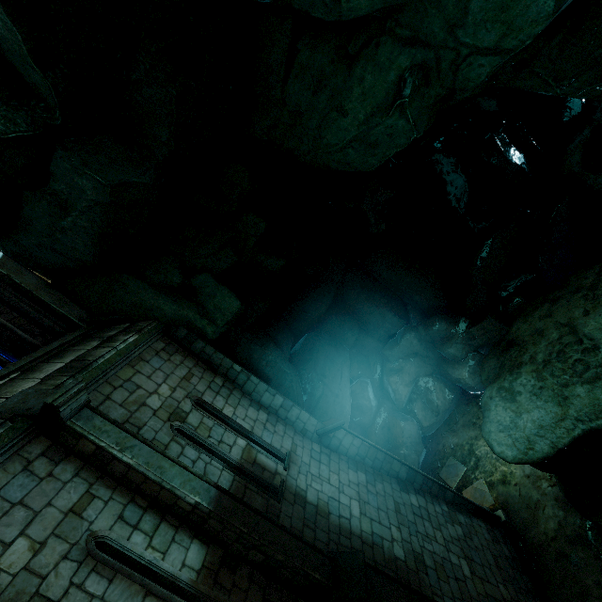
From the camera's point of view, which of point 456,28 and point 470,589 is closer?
point 456,28

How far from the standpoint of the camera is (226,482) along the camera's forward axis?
6.68 m

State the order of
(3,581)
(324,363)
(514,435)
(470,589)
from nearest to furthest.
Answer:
1. (3,581)
2. (514,435)
3. (470,589)
4. (324,363)

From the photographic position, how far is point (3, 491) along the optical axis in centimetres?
444

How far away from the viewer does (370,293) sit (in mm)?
16672

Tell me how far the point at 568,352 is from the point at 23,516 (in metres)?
10.8

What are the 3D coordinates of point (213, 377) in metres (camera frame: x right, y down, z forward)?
(-2.58, 2.27, 8.93)

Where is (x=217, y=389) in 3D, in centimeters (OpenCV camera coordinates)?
(-239, 255, 863)

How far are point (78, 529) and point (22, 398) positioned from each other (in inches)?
99.6

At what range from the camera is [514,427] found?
7137mm

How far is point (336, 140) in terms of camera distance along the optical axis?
761cm

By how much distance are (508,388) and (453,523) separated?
5275mm

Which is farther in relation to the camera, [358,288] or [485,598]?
[358,288]

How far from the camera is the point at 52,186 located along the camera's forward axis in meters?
5.92

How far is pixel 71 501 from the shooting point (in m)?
4.82

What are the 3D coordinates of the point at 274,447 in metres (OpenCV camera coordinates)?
(-0.74, 4.02, 8.28)

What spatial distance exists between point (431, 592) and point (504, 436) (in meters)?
4.20

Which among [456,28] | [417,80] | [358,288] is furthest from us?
[358,288]

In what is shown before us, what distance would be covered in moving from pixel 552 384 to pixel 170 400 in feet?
29.8

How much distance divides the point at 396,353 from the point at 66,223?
15.7 metres

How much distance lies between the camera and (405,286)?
16719 millimetres

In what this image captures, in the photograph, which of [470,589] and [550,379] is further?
[470,589]

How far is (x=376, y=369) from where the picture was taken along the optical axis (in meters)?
17.6
